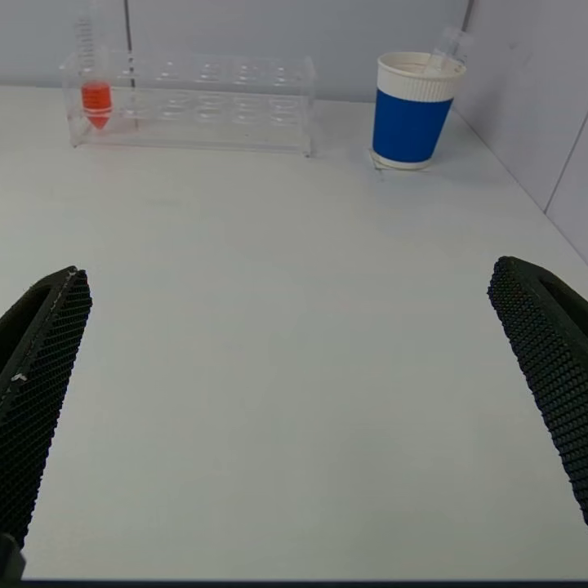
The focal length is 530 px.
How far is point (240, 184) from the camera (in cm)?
47.1
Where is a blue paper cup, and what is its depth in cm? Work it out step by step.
Location: (417, 92)
Edge pixels: (414, 168), (422, 52)
Apparent span = sqrt((422 - 414)^2 + (168 - 52)^2) = 116 px
Real span ≈ 11.0 cm
Distance from the camera = focal length * real span / apparent span = 530 * 11.0 / 116 = 50.3 cm
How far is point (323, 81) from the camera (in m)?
0.665
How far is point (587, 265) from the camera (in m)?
0.397
